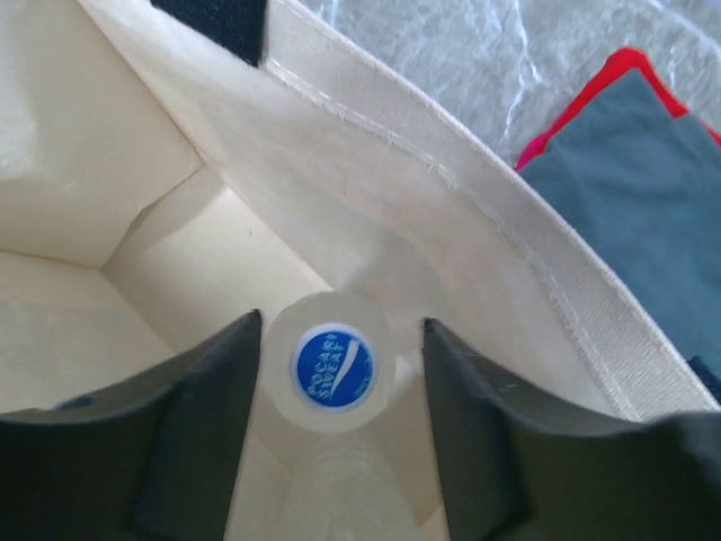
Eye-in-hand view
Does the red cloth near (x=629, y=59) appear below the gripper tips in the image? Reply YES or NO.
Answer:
NO.
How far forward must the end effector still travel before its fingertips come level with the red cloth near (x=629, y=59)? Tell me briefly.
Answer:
27.6 cm in the pointing direction.
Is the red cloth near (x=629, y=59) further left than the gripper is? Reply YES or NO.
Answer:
NO.
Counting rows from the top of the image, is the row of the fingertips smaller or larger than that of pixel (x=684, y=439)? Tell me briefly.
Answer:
The row number is smaller for the fingertips.
